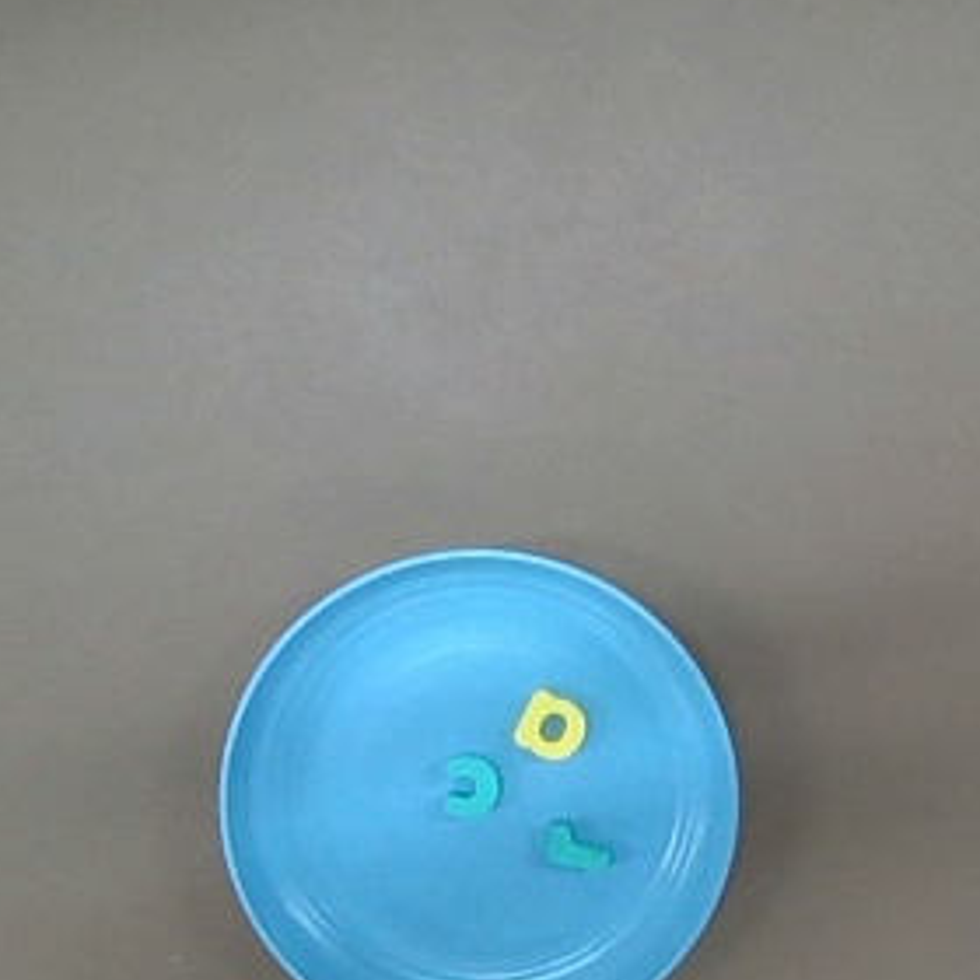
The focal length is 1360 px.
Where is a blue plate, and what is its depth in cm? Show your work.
Location: (495, 929)
Endpoints: (222, 801), (736, 801)
Span in the image = 736 − 222 = 514 px
Actual span ≈ 19.7 cm
Depth = focal length × actual span ÷ span in the image = 1360 × 19.7 ÷ 514 = 52.1 cm
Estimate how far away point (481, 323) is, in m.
0.52
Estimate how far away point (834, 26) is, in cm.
51.5
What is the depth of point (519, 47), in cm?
51.2
